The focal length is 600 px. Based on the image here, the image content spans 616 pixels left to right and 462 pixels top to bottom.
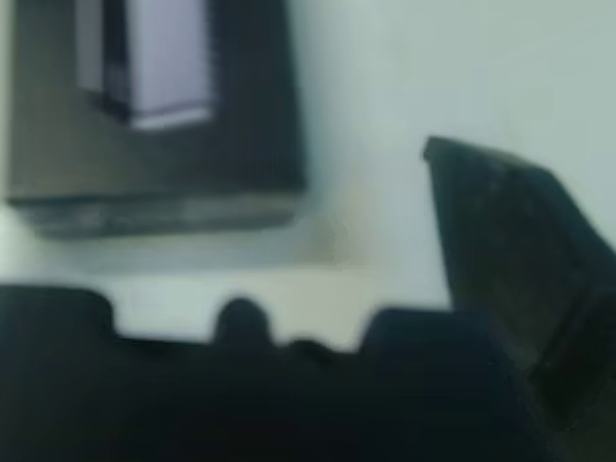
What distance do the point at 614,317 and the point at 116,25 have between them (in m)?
0.102

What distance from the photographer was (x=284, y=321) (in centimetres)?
13.2

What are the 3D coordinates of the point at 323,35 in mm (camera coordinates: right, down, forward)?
(4, -49, 151)

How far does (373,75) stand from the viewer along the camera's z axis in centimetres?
15.0

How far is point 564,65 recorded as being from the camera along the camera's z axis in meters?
0.156

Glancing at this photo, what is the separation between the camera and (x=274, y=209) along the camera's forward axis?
126 mm

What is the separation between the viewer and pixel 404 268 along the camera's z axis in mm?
139

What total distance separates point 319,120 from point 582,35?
6.9 centimetres

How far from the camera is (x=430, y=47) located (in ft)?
0.503

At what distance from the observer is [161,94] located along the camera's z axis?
0.119 meters

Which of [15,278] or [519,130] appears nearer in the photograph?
[15,278]

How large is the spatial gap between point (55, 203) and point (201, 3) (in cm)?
5.3

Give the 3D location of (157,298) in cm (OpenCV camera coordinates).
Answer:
(-3.3, 1.5, 13.0)

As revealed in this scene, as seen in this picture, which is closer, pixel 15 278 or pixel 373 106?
pixel 15 278

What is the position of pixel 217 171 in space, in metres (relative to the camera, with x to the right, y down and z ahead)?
(-0.018, -0.012, 0.117)

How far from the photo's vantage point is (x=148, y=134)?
11.7cm

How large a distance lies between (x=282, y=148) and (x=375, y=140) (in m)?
0.033

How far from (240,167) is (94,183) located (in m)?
0.029

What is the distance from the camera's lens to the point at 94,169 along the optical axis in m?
0.113
